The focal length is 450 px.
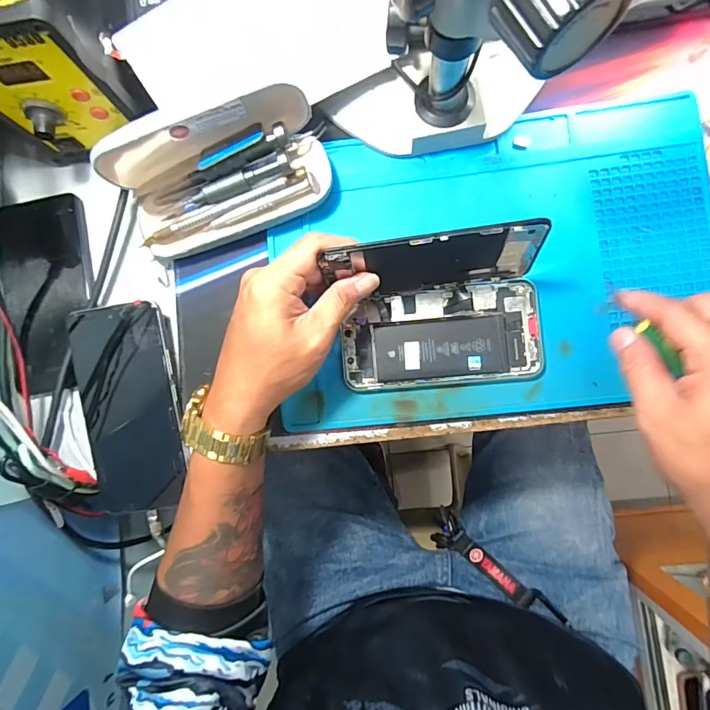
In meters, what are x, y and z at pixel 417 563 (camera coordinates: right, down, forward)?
(0.070, 0.233, 0.498)

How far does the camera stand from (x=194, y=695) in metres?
0.290

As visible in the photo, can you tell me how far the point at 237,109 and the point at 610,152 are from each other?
0.287 meters

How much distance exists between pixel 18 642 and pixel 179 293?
30.6 cm

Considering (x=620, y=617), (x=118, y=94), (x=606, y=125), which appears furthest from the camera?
(x=620, y=617)

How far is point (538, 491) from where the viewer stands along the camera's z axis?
0.481m

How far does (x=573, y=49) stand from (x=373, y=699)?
0.414m

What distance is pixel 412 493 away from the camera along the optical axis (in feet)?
3.392

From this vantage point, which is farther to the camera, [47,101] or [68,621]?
[68,621]

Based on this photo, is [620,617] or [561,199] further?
[620,617]

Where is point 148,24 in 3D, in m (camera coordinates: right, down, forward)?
(-0.142, -0.227, 0.307)

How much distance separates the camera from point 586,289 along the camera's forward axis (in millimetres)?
339

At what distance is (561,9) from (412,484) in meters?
0.961

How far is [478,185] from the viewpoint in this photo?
13.83 inches

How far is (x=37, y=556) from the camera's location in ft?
1.254

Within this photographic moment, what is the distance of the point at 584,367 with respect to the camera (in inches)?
13.25

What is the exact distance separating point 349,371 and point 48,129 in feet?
0.929

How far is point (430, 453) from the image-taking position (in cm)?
104.6

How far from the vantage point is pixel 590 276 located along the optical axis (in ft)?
1.115

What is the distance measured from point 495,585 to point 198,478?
343mm

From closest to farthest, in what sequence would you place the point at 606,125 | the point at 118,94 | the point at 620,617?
1. the point at 118,94
2. the point at 606,125
3. the point at 620,617

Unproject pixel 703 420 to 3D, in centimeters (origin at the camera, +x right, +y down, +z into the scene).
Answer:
(18.2, 3.4, 23.4)
